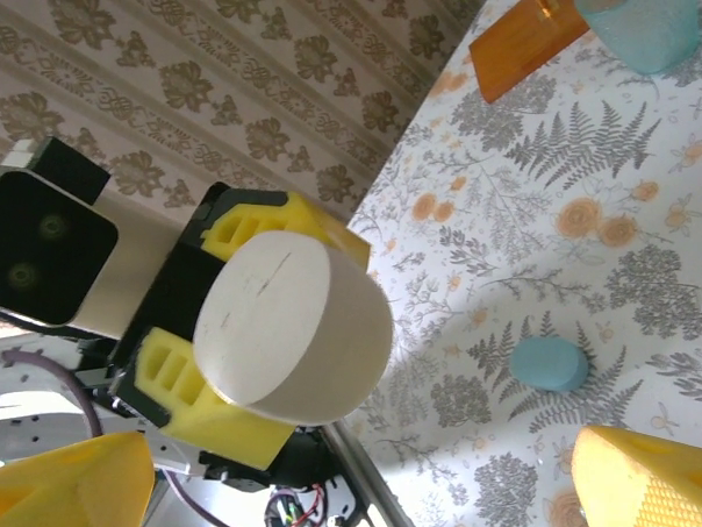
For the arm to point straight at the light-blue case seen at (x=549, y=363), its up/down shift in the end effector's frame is 140 millimetres down.
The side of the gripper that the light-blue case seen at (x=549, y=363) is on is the right.
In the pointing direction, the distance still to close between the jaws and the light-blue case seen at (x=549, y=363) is 225 millimetres.
